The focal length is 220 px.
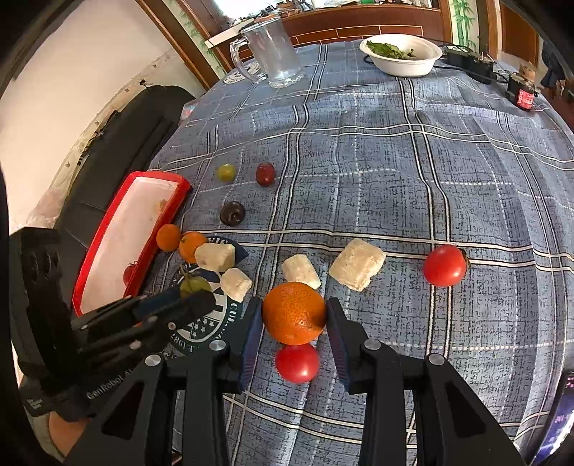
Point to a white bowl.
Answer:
(401, 53)

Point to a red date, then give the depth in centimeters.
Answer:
(265, 174), 23.9 centimeters

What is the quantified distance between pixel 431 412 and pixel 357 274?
4.29 inches

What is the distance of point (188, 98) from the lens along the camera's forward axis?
1.031 meters

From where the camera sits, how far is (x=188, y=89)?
46.76 inches

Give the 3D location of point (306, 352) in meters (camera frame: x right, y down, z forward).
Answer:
(0.009, 0.074, 0.142)

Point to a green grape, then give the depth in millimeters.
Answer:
(225, 172), 263 millimeters

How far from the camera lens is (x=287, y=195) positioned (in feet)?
0.755

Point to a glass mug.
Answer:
[272, 53]

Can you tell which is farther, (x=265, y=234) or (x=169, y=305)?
(x=265, y=234)

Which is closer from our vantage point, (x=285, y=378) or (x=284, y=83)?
(x=285, y=378)

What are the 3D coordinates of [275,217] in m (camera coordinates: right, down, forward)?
(-0.017, -0.030, 0.226)

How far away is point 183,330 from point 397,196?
0.260 metres

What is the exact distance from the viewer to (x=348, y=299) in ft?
0.554

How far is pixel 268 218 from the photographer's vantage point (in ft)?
0.751

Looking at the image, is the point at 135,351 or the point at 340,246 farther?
the point at 340,246

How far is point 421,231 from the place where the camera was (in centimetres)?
16.8

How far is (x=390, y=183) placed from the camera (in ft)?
0.631

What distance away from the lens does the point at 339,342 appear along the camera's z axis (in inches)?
3.36

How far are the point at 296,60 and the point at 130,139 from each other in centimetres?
99.0

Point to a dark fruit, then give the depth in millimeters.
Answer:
(233, 213), 225 millimeters

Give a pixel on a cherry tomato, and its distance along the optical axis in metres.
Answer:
[297,362], 0.137 metres

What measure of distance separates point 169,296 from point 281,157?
0.204m
